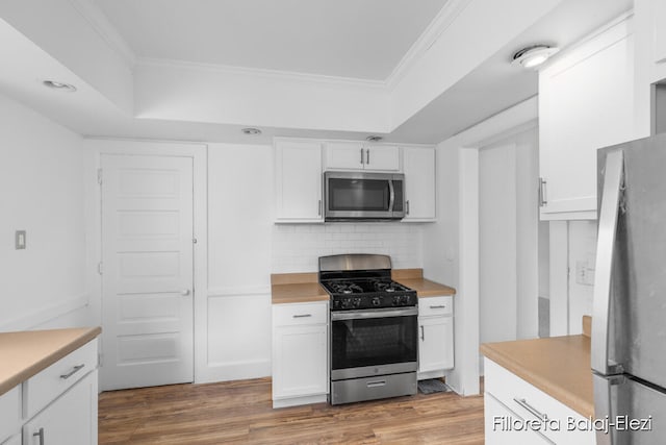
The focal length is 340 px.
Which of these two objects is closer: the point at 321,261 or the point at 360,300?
the point at 360,300

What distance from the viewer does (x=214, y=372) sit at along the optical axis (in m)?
3.15

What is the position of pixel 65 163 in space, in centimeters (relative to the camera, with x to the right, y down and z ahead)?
(-207, -46, 261)

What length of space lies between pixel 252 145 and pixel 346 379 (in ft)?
7.39

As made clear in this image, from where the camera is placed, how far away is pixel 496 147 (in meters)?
3.26

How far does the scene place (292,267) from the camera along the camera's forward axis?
3295 millimetres

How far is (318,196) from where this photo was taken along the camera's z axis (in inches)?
119

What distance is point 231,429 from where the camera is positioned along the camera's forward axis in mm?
2416

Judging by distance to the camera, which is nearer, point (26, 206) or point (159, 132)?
point (26, 206)

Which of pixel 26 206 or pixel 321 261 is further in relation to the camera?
pixel 321 261

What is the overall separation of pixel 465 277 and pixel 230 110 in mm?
2339

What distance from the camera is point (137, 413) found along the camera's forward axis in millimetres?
2629

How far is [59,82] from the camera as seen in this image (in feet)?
5.96

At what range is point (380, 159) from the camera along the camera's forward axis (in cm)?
311

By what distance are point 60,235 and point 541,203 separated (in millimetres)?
3184

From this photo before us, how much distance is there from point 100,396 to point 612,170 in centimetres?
374

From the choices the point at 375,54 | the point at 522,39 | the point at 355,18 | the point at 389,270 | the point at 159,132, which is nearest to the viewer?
the point at 522,39

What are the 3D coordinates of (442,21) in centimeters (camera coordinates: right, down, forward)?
(62, -113, 190)

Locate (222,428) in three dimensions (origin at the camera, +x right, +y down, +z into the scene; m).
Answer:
(-0.80, 1.48, 2.43)

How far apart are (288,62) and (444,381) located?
9.99ft

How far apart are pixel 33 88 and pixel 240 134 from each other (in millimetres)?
1347

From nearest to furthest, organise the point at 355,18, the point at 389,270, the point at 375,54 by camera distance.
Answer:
the point at 355,18 → the point at 375,54 → the point at 389,270

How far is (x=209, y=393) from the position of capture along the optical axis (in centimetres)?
294
